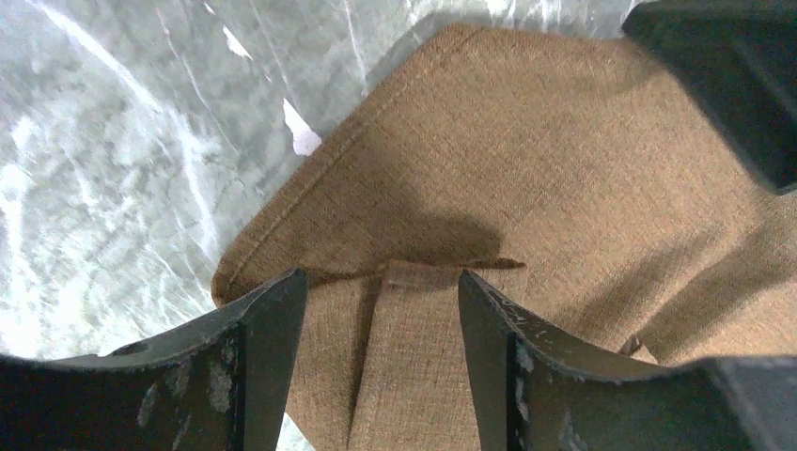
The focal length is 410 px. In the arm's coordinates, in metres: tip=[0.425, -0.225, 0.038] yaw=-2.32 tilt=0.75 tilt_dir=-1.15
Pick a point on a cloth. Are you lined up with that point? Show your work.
Cloth: at (529, 152)
Spot straight below the gripper: (364, 258)
Offset right in the image: about 0.079 m
Offset up in the image: about 0.043 m
Image right, in the arm's axes = (cos(yaw), sin(yaw)) = (cos(-2.32), sin(-2.32)) = (-0.681, -0.732)
Image up, in the arm's axes = (-sin(yaw), cos(yaw)) = (0.732, -0.681)
Move = offset right * image right + offset up * image up = 0.079 * (-0.681, -0.732) + 0.043 * (0.732, -0.681) = (-0.022, -0.087) m
New position = tip + move = (0.425, -0.225) + (-0.022, -0.087) = (0.403, -0.312) m
Length of the move = sqrt((-0.022)^2 + (-0.087)^2) = 0.090 m
Lined up (within 0.02 m)? 0.090 >= 0.02, so no
